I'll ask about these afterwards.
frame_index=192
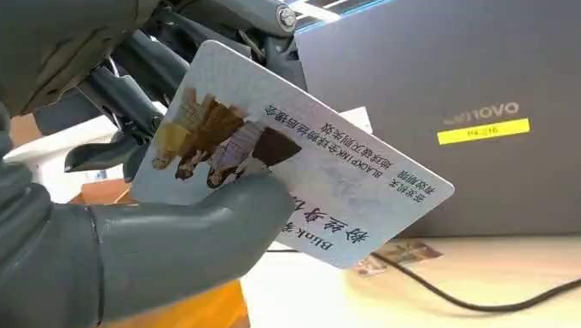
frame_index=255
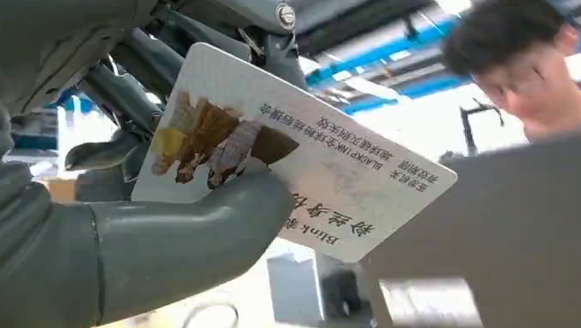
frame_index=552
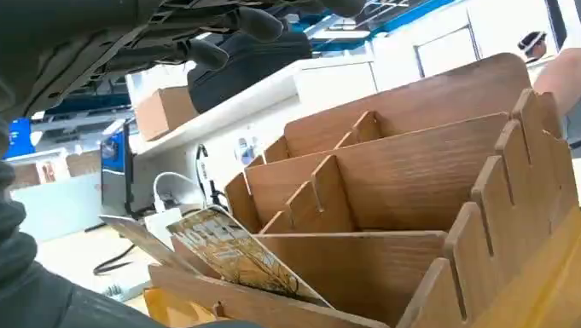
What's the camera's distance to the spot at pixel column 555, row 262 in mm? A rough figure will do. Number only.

155

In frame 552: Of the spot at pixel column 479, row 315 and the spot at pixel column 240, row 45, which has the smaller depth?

spot at pixel column 479, row 315

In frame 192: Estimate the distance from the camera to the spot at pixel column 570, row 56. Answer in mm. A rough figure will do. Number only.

296

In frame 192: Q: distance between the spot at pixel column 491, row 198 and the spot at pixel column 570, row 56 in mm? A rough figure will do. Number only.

137

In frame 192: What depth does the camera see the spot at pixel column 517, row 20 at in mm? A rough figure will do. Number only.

302

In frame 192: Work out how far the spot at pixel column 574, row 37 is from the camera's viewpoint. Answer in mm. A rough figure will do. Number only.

291

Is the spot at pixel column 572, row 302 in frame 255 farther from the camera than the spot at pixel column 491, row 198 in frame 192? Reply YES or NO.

NO

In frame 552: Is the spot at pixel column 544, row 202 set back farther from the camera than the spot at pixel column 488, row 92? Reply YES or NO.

NO

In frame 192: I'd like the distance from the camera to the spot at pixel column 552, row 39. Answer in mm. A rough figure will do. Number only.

296

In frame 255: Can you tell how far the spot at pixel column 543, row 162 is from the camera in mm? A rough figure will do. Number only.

221

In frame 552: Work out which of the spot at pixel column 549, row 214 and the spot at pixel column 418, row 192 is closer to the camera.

spot at pixel column 549, row 214

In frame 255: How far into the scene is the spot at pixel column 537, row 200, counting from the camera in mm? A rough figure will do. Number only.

227

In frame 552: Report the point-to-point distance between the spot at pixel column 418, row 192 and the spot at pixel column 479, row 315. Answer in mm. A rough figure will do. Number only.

88

